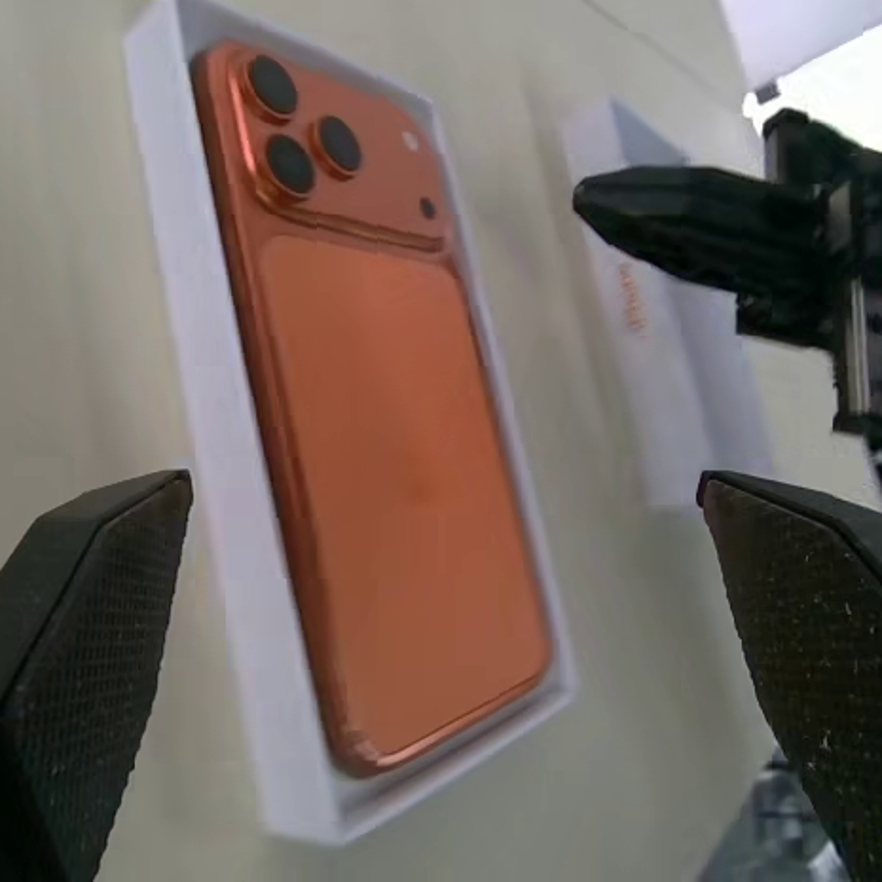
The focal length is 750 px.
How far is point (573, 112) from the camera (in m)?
0.359
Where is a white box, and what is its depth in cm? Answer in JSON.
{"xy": [308, 801], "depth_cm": 13.5}
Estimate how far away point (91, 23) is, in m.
0.167
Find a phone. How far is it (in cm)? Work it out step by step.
Pixel: (418, 592)
Edge pixels: (299, 65), (449, 737)
Apparent span = sqrt((449 - 299)^2 + (737 - 65)^2) = 689 px
Real span: about 15.7 cm
Distance from the camera = focal length * real span / apparent span = 750 * 15.7 / 689 = 17.1 cm
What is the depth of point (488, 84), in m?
0.302
